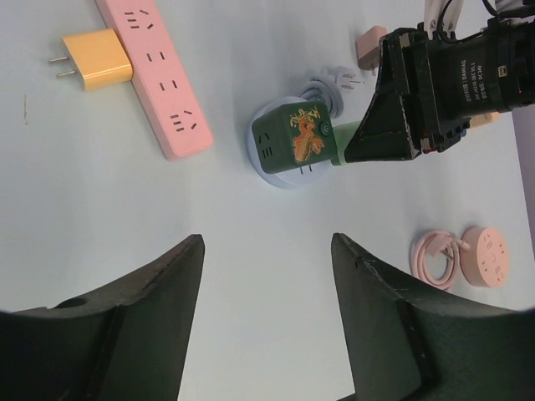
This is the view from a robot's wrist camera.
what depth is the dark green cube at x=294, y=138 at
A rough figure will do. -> About 29cm
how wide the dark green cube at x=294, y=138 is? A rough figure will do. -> About 8cm
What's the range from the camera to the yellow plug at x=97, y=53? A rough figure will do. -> About 28cm
